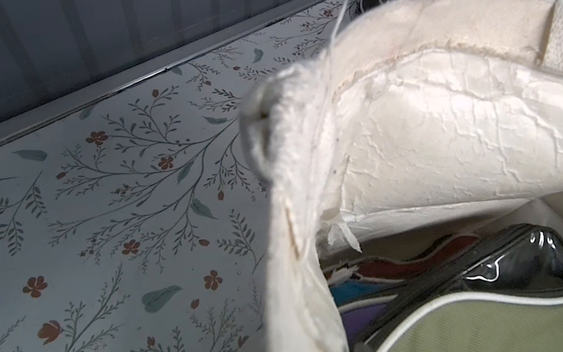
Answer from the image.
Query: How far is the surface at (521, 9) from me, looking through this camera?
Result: 13 cm
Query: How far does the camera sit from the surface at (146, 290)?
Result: 37 cm
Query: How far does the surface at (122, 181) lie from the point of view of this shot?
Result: 41 cm
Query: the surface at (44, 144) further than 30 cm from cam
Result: yes
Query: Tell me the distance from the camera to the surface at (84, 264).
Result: 37 cm
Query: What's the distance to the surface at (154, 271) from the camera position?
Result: 37 cm
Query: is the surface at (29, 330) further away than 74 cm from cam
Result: no
